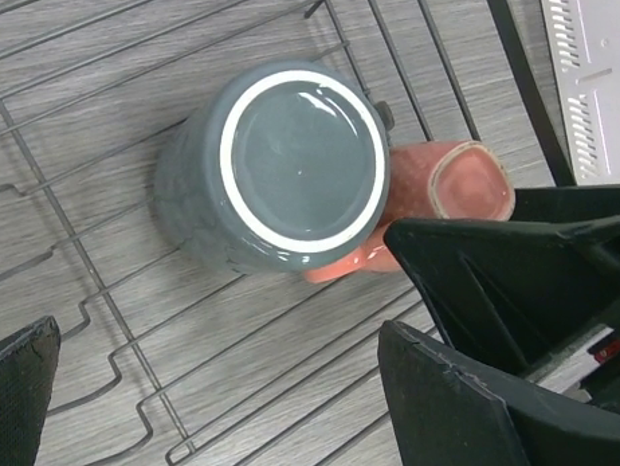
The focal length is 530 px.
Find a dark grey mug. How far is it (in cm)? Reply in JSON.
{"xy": [271, 180], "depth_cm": 20.1}
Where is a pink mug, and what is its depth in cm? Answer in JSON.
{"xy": [447, 180], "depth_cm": 22.4}
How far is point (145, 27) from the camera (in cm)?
29.3
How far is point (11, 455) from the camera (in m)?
0.115
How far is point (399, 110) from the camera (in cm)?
34.7
